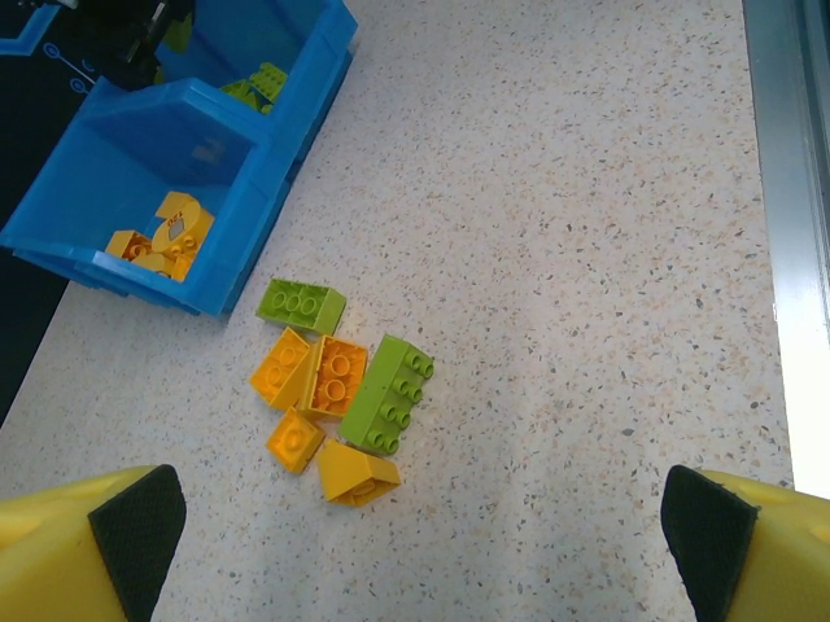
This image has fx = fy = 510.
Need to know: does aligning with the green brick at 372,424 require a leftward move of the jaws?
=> yes
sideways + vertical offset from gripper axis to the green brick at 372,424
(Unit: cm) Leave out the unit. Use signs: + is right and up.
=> [-2.7, -10.9]
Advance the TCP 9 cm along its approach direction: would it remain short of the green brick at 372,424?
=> yes
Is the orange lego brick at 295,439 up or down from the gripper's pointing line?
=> down
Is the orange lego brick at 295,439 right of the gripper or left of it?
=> left
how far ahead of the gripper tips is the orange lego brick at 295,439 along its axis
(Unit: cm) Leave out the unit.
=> 18.2
